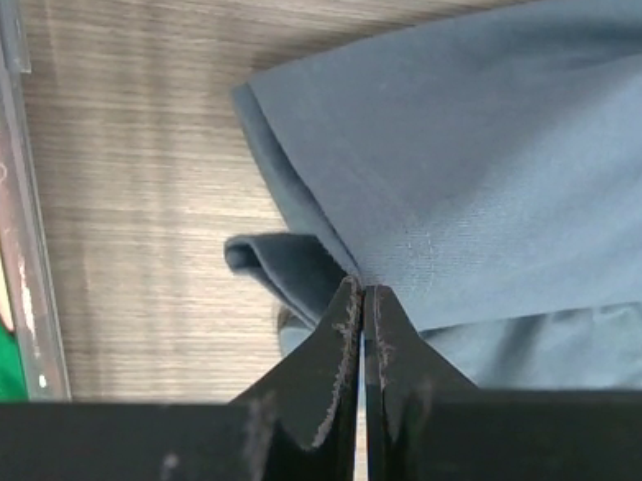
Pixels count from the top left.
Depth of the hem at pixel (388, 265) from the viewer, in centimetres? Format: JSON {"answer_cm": 26.1}
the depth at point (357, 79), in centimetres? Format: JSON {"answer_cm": 28.1}
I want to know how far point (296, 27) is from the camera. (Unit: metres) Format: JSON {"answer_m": 0.276}
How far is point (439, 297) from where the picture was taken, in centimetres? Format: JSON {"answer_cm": 27.4}
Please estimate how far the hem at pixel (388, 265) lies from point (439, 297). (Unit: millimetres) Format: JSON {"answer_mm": 30}
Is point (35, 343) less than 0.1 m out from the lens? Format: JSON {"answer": false}
